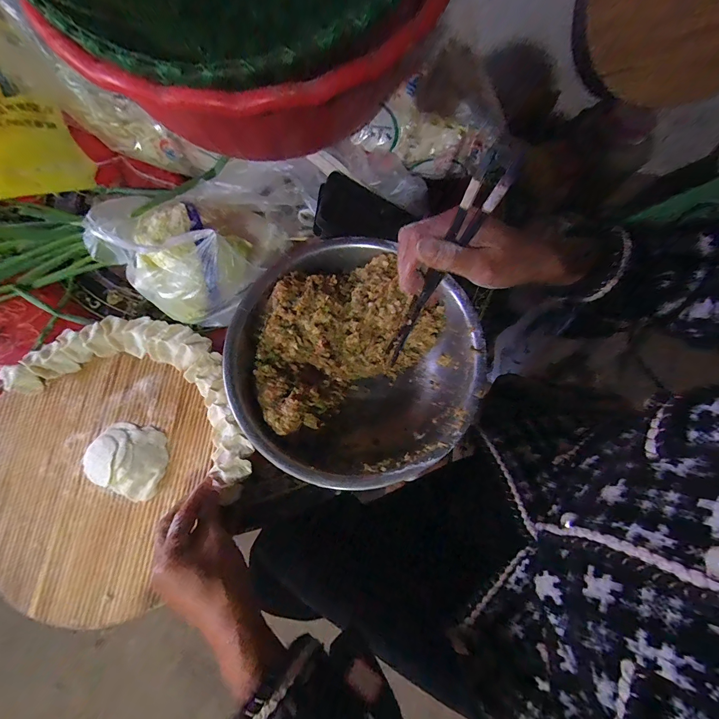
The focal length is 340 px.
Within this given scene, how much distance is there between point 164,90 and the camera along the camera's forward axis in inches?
9.81

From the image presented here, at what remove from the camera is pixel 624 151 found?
2.884 feet

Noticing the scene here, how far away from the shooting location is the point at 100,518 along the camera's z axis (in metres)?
0.387

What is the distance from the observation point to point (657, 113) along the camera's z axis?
76.1 cm

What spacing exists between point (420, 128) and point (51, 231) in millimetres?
536

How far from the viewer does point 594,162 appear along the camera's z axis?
918mm

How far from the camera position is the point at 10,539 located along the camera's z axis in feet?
1.259

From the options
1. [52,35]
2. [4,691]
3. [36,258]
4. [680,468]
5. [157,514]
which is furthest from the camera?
[4,691]

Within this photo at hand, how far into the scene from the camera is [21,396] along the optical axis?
0.420 meters

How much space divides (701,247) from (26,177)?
73.7 cm

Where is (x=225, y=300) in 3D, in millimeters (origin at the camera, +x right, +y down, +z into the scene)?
(-163, -72, 416)

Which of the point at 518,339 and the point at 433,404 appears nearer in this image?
the point at 433,404

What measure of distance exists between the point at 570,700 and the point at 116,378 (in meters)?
0.568

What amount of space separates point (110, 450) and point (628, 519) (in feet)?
1.612

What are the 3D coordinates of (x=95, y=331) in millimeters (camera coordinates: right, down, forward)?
(-327, -35, 424)

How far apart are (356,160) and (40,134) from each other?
407mm

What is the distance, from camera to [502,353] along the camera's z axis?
36.07 inches

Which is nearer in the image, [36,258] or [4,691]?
[36,258]

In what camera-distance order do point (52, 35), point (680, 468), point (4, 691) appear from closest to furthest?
point (680, 468), point (52, 35), point (4, 691)

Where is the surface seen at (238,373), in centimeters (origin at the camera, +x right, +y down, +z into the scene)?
(-13.0, 1.5, 36.9)

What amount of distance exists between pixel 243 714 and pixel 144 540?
214mm

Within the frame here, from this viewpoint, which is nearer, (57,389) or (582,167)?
(57,389)

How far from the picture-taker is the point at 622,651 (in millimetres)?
189
